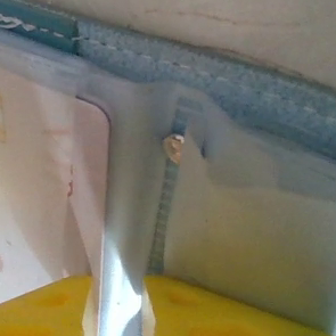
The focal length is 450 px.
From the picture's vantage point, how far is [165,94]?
65 millimetres

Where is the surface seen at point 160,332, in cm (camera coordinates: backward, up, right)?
(-7.0, -2.5, -0.1)

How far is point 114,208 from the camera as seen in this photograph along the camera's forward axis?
7.8 cm

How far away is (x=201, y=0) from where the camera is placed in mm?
60

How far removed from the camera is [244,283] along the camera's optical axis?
0.076 meters

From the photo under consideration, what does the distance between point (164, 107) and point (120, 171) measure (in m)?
0.014

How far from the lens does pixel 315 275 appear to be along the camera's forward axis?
0.222 ft

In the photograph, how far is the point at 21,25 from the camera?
0.071 meters

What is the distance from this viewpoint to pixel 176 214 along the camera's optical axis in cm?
7.5

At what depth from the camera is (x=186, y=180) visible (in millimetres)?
71

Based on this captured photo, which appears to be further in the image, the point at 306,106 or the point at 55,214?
the point at 55,214

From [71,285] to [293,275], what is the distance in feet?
0.129

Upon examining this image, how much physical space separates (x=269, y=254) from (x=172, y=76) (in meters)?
0.030

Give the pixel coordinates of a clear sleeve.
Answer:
(122,196)

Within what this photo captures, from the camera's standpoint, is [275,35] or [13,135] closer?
[275,35]

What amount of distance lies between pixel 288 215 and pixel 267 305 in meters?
0.020

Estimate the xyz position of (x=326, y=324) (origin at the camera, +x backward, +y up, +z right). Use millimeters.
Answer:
(-71, -23, 23)
